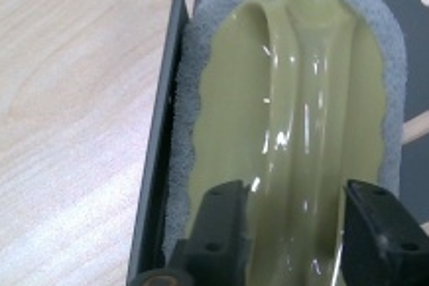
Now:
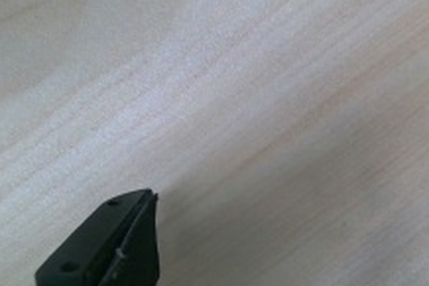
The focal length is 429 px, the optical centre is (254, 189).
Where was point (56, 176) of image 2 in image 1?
out of view
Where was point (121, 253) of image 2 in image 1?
on the gripper
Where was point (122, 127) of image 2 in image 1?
out of view
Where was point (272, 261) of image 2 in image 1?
out of view
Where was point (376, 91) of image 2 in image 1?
out of view
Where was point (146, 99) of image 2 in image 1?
out of view
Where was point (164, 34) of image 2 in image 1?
out of view
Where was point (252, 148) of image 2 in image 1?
out of view
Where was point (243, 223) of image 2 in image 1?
out of view
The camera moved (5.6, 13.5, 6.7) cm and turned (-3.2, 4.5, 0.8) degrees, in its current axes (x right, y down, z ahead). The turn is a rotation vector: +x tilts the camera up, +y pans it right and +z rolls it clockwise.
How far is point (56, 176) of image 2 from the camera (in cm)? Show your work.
Same point in image 1: out of view, so can't triangulate
Depth by eye ≈ 11.4 cm
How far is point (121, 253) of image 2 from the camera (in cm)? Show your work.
Same point in image 1: it moves with the camera, so can't triangulate
Depth by eye ≈ 7.7 cm
